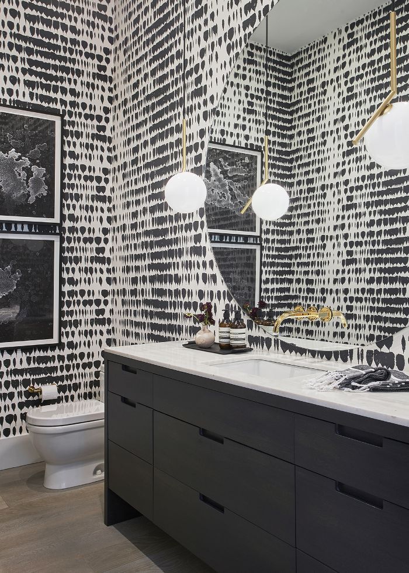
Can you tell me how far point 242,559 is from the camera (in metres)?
1.58

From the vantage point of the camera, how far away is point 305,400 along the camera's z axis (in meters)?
1.35

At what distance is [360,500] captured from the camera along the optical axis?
1.21 metres

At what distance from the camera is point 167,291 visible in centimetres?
299

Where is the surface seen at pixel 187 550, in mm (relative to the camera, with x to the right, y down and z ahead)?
(-74, 1168, 2164)

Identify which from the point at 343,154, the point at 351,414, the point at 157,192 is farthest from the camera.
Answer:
the point at 157,192

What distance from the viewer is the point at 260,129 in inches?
86.6

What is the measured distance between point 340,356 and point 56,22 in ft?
9.99

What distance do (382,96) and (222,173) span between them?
36.3 inches

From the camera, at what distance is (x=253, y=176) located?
224 centimetres

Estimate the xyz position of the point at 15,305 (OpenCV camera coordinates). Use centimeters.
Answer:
(-125, 13, 324)

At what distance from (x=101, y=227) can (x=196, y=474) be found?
2.28 meters

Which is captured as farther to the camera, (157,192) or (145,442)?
(157,192)

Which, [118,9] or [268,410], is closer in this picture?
[268,410]

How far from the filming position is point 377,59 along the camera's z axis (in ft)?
5.60

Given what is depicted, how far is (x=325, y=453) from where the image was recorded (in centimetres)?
130

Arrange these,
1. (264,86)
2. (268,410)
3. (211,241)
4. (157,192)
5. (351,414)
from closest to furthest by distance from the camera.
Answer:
(351,414)
(268,410)
(264,86)
(211,241)
(157,192)

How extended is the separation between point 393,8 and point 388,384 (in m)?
1.27

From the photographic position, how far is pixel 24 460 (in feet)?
10.6

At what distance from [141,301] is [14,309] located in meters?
0.83

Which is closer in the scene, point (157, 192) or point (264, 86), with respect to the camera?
point (264, 86)

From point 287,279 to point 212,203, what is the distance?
67 centimetres

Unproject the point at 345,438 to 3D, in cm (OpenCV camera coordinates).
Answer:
(36, 39, 125)
